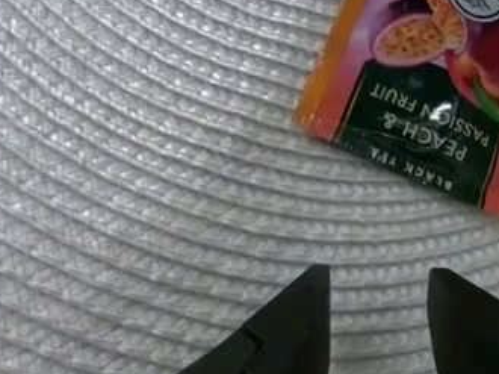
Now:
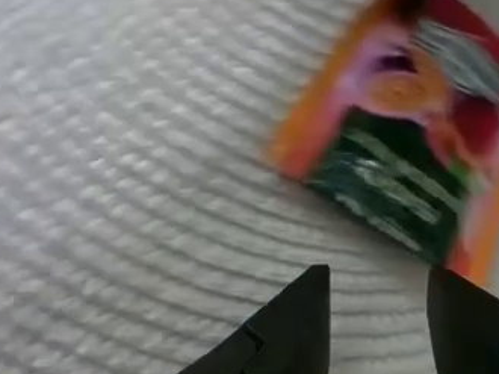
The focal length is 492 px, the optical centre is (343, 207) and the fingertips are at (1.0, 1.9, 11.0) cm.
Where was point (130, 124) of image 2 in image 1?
[166, 116]
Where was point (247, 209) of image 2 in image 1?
[287, 177]
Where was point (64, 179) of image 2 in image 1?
[115, 176]
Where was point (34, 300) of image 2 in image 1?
[108, 291]
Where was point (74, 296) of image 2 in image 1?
[142, 282]
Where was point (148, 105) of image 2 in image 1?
[179, 94]
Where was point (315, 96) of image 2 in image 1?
[332, 59]
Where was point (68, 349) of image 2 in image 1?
[146, 331]
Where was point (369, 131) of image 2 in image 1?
[388, 84]
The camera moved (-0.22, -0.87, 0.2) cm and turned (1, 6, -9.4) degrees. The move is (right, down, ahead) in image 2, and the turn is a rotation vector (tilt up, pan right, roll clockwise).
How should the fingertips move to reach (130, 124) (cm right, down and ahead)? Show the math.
Same point in image 1: (166, 116)
Lens distortion: small
Corrected for the turn = (166, 116) rotated by (-1, -6, 9.4) degrees = (124, 88)
Disparity in y = 88 − 124 = -36 px
Pixels from centre = 88 − 207 = -119 px
Depth = (focal length × move down − pixels from centre × move ahead) / disparity = (492 × (-0.87) − (-119) × 0.2) / (-36) = (-428.04 − (-23.8)) / (-36) = -404.24 / (-36) = 11.2 cm
Right of the camera = (x − centre x) × depth / focal length = (130 − 343) × 11.2 / 492 = -4.8 cm
Down from the camera = (y − centre y) × depth / focal length = (124 − 207) × 11.2 / 492 = -1.9 cm
Offset = (right, down, depth) − fingertips = (-4.8, -1.9, 11.2) − (1.0, 1.9, 11.0) = (-5.8, -3.8, 0.2) cm
Would closing now pinch that exact spot? no
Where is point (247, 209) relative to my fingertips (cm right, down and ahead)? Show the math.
Same point in image 1: (287, 177)
Lens distortion: small
Corrected for the turn = (287, 177) rotated by (-1, -6, 9.4) degrees = (239, 172)
Disparity in y = 172 − 209 = -37 px
Pixels from centre = 172 − 207 = -35 px
Depth = (focal length × move down − pixels from centre × move ahead) / disparity = (492 × (-0.87) − (-35) × 0.2) / (-37) = (-428.04 − (-7)) / (-37) = -421.04 / (-37) = 11.4 cm
Right of the camera = (x − centre x) × depth / focal length = (247 − 343) × 11.4 / 492 = -2.2 cm
Down from the camera = (y − centre y) × depth / focal length = (209 − 207) × 11.4 / 492 = 0.0 cm
Offset = (right, down, depth) − fingertips = (-2.2, 0.0, 11.4) − (1.0, 1.9, 11.0) = (-3.2, -1.9, 0.4) cm
Would closing now pinch that exact spot? maybe
